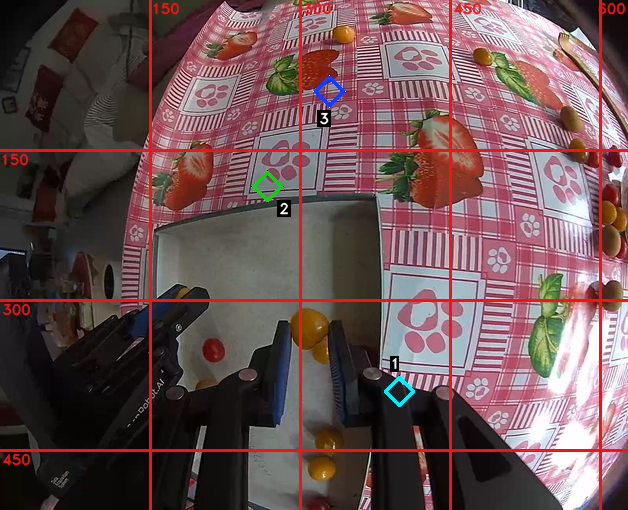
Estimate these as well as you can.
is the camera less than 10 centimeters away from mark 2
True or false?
false
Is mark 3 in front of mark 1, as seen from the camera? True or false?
false
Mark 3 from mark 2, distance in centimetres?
11.4 centimeters
